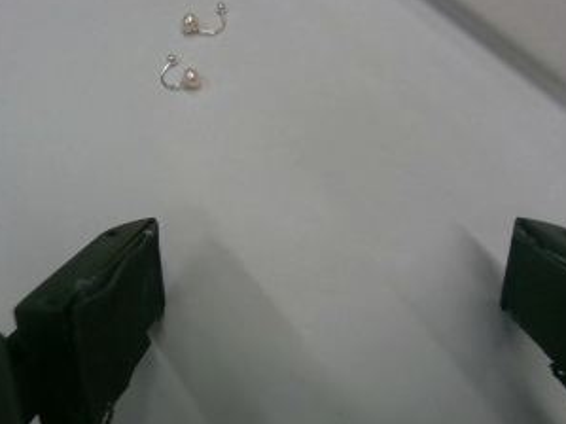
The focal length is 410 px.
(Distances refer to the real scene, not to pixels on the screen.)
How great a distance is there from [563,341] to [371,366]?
4.3 cm

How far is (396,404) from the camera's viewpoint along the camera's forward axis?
9.8 cm

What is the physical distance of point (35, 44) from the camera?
0.471ft

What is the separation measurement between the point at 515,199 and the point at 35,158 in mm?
143

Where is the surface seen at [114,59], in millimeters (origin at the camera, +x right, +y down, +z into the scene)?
(-57, -51, 140)

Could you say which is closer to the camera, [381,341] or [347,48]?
[381,341]

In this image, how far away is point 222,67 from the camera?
0.452 feet

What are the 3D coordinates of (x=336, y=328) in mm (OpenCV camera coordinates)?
(14, 30, 105)

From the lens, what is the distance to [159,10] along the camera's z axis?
14.9 centimetres

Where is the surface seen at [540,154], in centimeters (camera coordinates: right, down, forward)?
(7.8, -1.8, 12.2)

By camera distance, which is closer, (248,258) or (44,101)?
(248,258)

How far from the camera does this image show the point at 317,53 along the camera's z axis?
0.14 meters

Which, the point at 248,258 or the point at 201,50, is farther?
the point at 201,50

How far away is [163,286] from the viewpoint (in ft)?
0.35

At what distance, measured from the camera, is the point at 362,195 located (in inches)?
4.68

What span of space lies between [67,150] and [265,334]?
8.2cm

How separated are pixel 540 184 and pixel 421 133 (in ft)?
0.12

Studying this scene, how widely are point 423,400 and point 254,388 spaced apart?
1.62 inches

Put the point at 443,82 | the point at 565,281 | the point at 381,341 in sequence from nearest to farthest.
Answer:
the point at 565,281 < the point at 381,341 < the point at 443,82

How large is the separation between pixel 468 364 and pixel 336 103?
85 mm

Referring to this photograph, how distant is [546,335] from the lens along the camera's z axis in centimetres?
7.7

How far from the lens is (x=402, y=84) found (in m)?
0.13

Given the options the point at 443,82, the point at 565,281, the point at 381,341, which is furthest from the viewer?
the point at 443,82
